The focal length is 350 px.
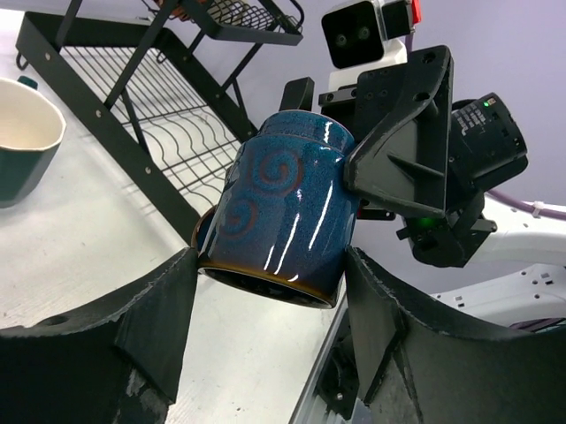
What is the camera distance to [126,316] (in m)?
0.077

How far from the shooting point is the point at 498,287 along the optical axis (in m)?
0.446

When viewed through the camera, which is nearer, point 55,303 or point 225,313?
point 55,303

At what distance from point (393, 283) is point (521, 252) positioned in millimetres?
305

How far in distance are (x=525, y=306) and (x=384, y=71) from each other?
1.182 ft

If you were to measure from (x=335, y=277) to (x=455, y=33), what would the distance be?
2.046 ft

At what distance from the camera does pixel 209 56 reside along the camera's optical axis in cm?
77.9

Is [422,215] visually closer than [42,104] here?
Yes

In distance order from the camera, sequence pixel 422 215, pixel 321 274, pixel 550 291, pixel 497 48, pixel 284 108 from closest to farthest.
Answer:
pixel 321 274, pixel 422 215, pixel 284 108, pixel 550 291, pixel 497 48

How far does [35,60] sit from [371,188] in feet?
1.642

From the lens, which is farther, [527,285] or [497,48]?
[497,48]

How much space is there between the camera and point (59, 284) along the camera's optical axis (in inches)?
13.64

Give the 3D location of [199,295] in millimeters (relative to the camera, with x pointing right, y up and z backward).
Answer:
(-117, -106, -453)

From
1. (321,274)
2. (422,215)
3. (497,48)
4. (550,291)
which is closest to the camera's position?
(321,274)

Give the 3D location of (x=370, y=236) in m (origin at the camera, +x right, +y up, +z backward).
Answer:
(0.191, -0.050, -0.803)

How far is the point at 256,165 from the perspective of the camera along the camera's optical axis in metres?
0.142

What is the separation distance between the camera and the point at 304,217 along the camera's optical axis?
0.133 m

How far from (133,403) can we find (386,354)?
64mm

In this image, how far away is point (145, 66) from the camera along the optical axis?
626 millimetres

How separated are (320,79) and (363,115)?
52.8cm

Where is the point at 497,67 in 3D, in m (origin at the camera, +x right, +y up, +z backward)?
(0.359, 0.253, -0.586)

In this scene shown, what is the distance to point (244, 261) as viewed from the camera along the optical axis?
12.7cm

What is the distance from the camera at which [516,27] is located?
0.554 meters
